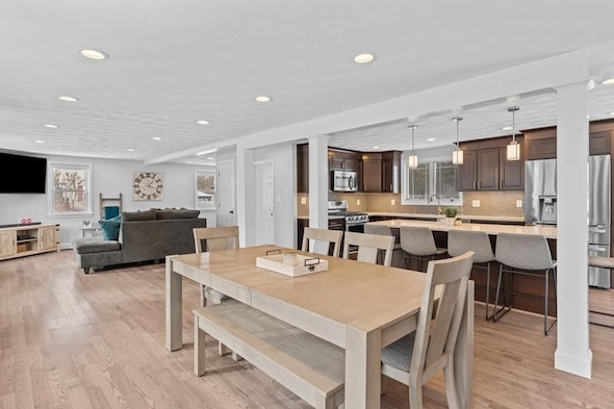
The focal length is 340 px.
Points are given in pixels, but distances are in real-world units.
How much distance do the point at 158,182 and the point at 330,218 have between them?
5790 mm

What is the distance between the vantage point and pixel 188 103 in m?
3.81

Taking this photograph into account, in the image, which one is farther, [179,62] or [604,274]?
[604,274]

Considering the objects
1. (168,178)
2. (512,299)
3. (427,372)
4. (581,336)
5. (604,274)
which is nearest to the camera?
(427,372)

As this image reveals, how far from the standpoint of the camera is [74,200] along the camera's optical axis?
8531 mm

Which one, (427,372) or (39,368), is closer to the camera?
(427,372)

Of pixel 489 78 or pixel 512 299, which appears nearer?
pixel 489 78

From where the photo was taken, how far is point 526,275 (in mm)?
3695

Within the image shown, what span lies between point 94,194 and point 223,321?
8331mm

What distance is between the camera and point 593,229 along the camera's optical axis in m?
4.56

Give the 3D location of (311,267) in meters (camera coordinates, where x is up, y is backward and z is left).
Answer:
(-0.41, -2.19, -0.03)

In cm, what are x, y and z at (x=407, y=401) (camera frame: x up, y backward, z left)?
(-123, -214, -63)

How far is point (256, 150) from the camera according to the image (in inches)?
265

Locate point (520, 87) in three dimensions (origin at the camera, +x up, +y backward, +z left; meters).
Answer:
(0.93, -2.73, -1.70)

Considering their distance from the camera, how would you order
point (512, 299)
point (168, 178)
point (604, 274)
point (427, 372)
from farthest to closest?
point (168, 178) → point (604, 274) → point (512, 299) → point (427, 372)

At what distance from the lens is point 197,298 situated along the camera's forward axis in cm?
414

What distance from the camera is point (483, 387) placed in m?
2.26

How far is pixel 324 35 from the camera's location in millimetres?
2238

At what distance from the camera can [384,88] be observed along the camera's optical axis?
10.9ft

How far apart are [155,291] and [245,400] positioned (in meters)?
2.87

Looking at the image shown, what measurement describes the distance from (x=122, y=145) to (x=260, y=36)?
548cm

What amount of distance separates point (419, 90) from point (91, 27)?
8.96 feet

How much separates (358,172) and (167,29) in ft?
20.0
